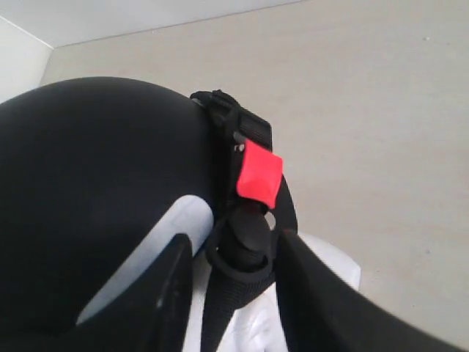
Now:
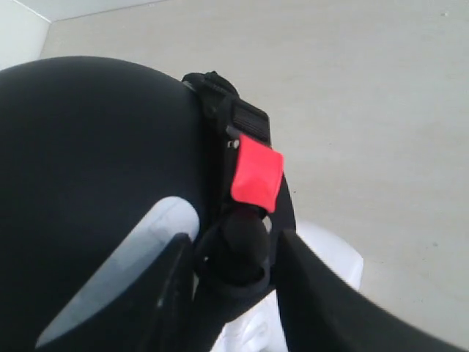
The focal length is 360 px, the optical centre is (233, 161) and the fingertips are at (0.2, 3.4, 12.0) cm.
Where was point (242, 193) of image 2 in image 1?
[246, 190]
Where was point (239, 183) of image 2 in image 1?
[244, 182]
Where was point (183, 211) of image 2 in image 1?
[199, 207]
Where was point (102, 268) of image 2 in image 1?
[133, 255]
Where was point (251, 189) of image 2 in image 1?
[255, 187]
